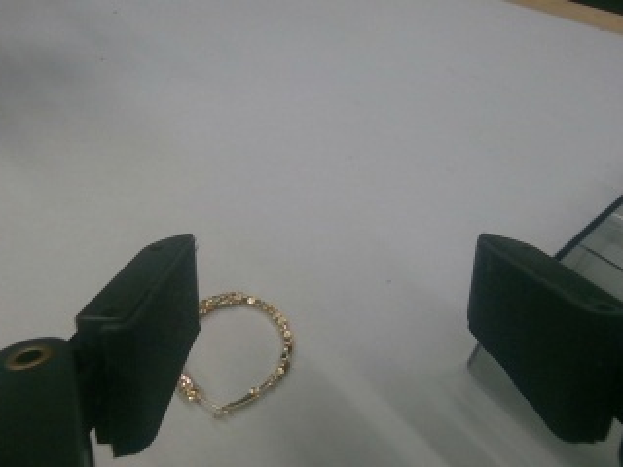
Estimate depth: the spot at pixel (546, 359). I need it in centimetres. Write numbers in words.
eight centimetres

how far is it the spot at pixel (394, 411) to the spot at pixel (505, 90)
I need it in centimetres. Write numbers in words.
twenty-three centimetres

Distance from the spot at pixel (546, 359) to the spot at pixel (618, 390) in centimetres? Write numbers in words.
one centimetre

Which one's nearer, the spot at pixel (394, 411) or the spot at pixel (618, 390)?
the spot at pixel (618, 390)

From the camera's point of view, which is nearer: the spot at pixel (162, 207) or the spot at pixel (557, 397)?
the spot at pixel (557, 397)

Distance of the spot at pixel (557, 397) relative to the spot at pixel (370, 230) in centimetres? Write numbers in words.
twelve centimetres

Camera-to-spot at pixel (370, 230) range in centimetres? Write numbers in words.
nineteen centimetres

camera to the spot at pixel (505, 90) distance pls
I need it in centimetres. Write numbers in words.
twenty-eight centimetres

